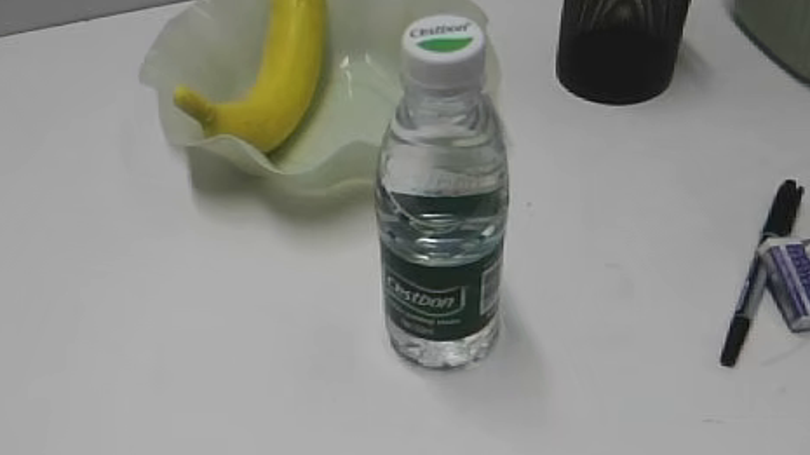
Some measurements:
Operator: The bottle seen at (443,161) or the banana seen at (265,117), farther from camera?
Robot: The banana
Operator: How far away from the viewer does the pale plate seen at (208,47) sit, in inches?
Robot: 21.8 inches
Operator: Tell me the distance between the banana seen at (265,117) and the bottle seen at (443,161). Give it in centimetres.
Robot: 20.7 centimetres
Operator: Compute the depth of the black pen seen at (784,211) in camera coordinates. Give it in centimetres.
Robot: 47.6 centimetres
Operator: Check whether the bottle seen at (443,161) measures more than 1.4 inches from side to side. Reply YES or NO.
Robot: YES
